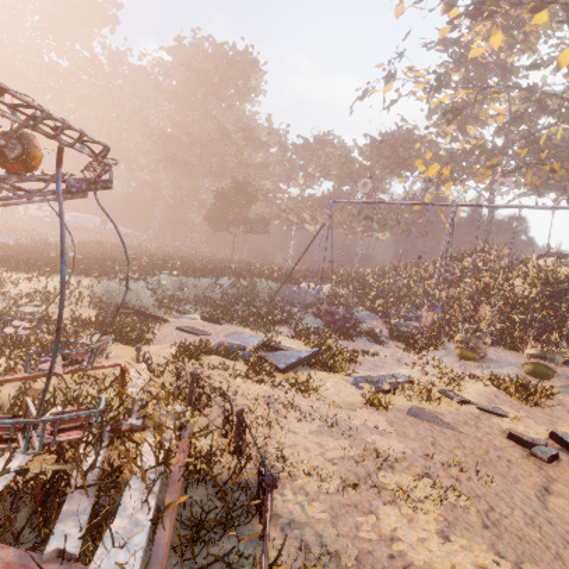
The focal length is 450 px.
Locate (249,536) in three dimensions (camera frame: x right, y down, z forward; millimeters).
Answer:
(-376, 2656, 4569)

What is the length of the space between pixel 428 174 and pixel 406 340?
1797cm

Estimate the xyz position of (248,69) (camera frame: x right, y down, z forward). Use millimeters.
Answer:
(-4766, -27010, 57701)

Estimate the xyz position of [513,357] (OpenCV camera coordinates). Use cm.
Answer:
(992, 322, 1990)

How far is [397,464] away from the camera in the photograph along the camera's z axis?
7177 millimetres

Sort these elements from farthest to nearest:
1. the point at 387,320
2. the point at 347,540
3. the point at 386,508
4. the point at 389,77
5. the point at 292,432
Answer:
1. the point at 389,77
2. the point at 387,320
3. the point at 292,432
4. the point at 386,508
5. the point at 347,540

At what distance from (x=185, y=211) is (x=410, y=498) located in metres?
65.5

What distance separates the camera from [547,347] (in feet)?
65.3

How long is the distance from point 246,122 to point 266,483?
219 ft

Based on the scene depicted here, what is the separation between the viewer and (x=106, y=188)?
15.6 feet

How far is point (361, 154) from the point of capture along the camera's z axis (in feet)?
188

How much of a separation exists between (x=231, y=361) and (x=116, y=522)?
8.96 m

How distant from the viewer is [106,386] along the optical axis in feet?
29.4

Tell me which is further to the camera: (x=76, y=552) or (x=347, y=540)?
(x=347, y=540)

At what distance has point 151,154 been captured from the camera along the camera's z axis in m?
61.4

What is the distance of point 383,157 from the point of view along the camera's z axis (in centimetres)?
5479

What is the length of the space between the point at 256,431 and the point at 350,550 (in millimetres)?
2873

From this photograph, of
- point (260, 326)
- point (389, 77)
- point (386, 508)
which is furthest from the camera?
point (389, 77)

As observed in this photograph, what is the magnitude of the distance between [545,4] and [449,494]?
23.2 metres

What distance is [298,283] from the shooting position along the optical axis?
1221 inches

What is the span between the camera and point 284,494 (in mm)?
5766

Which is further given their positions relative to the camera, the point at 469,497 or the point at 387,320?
the point at 387,320

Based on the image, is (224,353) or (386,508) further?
(224,353)
